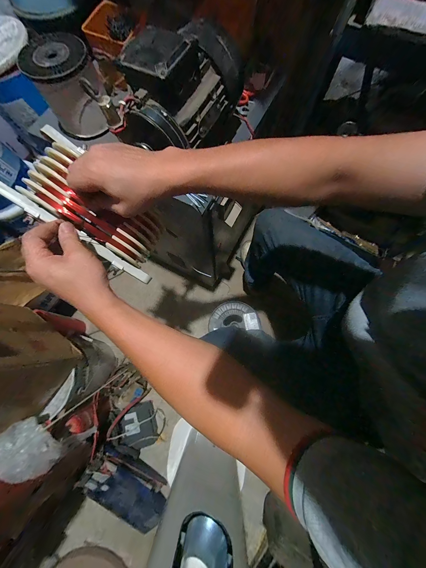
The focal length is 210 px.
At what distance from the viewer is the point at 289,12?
47.3cm

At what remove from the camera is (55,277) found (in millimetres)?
241

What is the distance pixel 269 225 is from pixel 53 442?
0.88 meters

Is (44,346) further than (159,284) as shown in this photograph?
No

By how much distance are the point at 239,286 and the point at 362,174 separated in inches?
33.25

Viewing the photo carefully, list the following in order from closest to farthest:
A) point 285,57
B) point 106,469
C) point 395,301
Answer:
point 395,301 → point 285,57 → point 106,469

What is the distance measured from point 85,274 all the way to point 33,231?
0.08m

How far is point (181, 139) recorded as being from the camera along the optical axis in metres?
0.34

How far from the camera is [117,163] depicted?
0.24 meters

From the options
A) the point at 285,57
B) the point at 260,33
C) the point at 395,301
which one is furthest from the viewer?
the point at 285,57

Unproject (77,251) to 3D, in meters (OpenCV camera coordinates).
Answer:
(-0.168, -0.041, 0.261)

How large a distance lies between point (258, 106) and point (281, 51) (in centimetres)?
23.1

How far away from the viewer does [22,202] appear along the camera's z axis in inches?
11.47

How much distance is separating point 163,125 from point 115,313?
291mm

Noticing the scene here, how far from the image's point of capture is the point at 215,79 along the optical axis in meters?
0.35

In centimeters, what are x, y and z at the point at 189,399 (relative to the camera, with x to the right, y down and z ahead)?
(-2.7, 13.0, 23.6)

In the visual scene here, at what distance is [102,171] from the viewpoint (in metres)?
0.23

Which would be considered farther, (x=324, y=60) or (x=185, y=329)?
(x=185, y=329)

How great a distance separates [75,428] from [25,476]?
0.584 feet

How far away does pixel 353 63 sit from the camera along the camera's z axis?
52.0cm

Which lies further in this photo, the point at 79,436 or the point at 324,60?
the point at 79,436

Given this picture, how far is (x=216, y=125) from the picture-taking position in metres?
0.48

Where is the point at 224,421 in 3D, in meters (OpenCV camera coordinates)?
(0.013, 0.148, 0.225)
